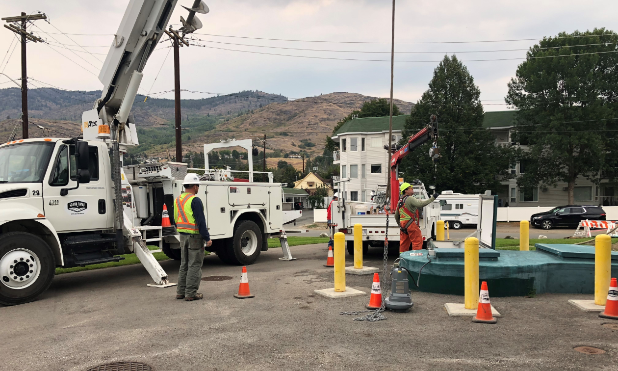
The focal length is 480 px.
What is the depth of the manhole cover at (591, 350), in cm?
512.5
